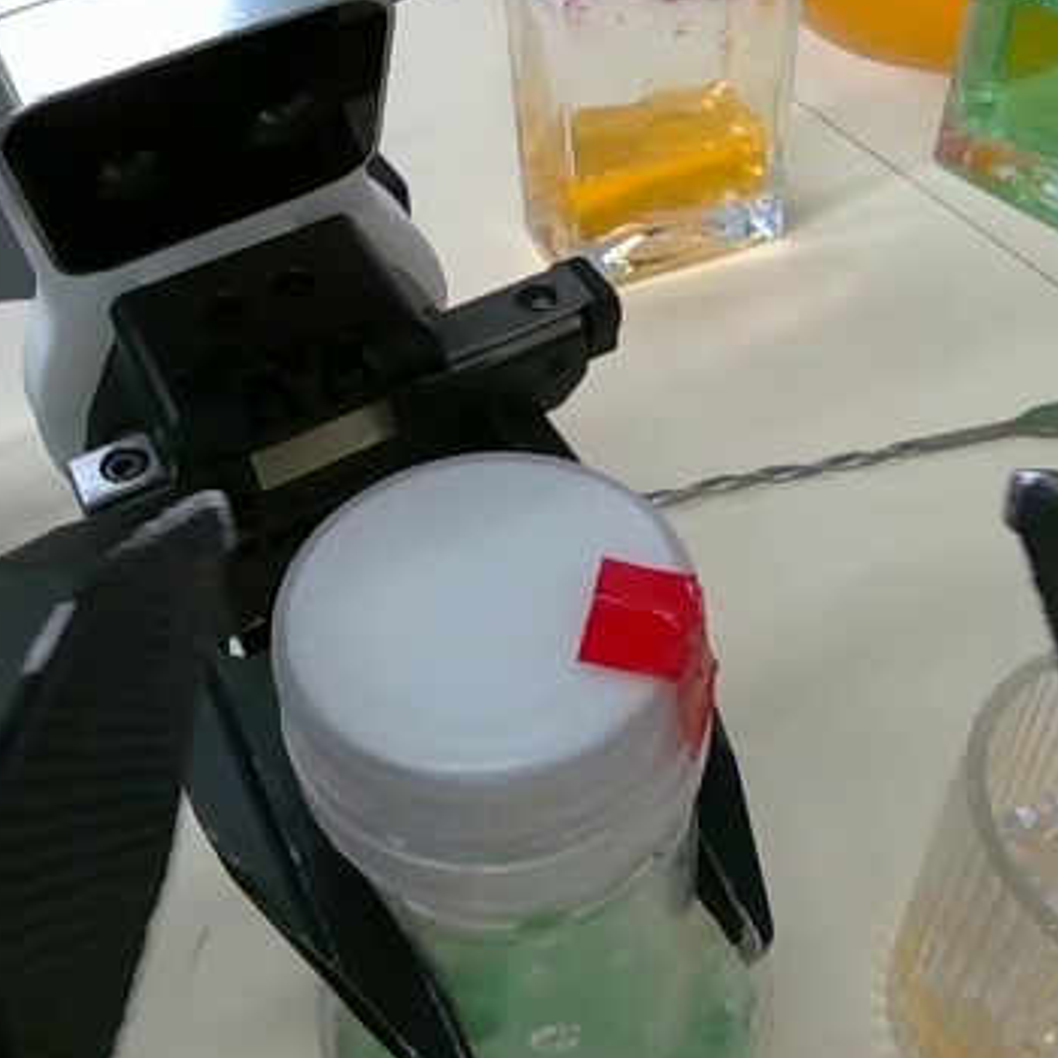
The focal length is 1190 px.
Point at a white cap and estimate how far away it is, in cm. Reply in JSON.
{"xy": [497, 775], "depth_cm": 9.9}
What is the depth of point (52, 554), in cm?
8.0
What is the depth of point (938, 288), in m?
0.425
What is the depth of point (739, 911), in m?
0.162
